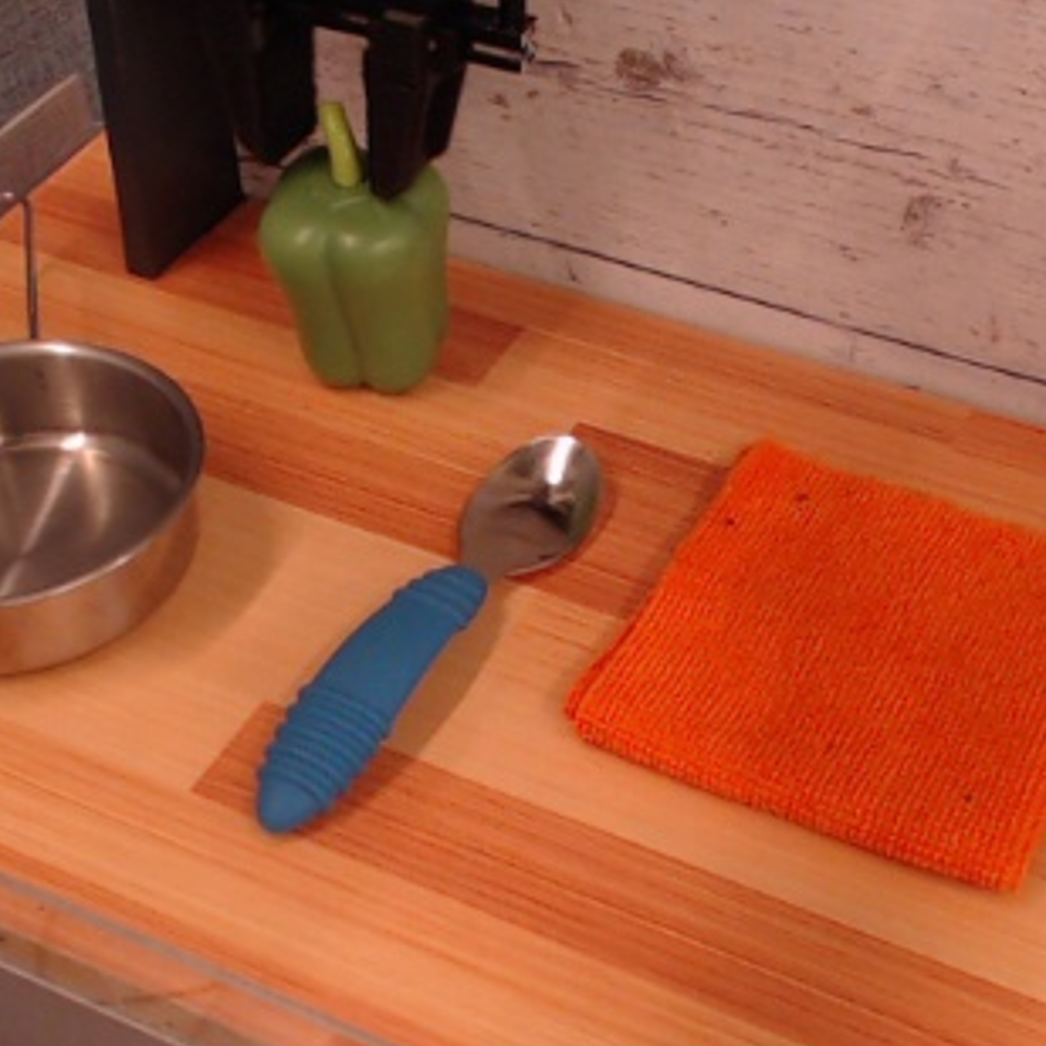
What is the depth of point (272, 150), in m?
0.526
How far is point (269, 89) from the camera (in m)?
0.515
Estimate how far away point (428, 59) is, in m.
0.485
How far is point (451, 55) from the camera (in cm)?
48.9
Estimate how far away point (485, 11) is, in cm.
48.6
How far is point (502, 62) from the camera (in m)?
0.484
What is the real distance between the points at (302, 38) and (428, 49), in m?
0.054
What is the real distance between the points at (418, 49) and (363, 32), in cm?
2.2
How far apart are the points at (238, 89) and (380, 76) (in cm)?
4.3
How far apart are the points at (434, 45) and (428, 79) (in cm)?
0.8
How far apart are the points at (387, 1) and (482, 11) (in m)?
0.023
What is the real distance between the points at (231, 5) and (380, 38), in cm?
4.0
